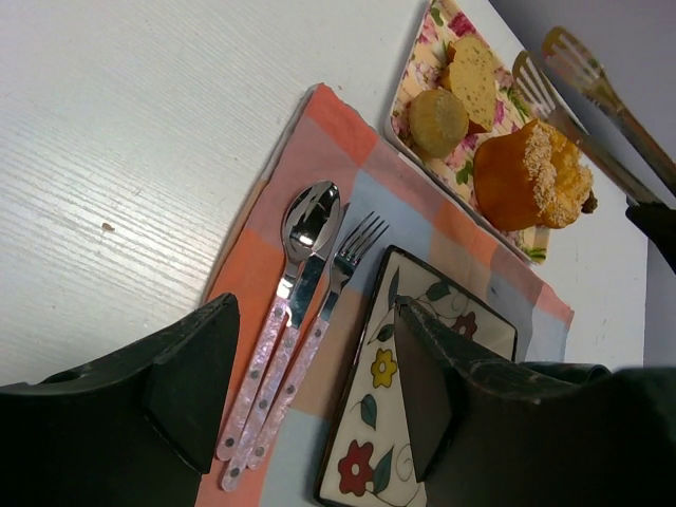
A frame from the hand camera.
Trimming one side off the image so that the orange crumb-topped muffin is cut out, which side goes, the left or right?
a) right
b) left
a)
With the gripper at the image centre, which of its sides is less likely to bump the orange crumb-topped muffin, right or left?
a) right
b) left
b)
